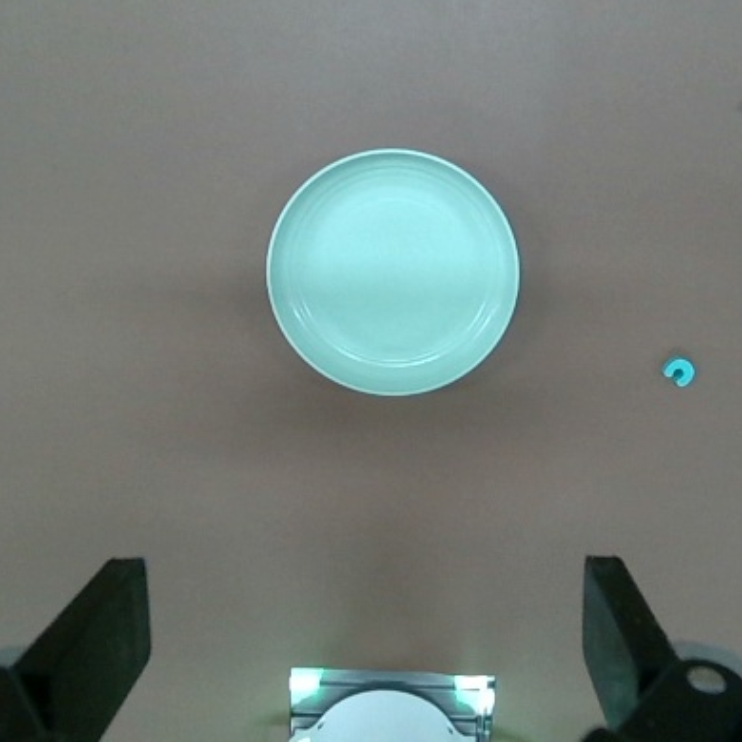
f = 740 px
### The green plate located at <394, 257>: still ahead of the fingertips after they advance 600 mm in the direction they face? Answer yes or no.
No.

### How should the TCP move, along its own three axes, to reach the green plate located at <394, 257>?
Left 7 mm, then up 53 mm, then forward 436 mm.

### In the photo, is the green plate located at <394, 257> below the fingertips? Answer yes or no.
No.

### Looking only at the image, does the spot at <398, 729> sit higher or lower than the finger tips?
Lower.

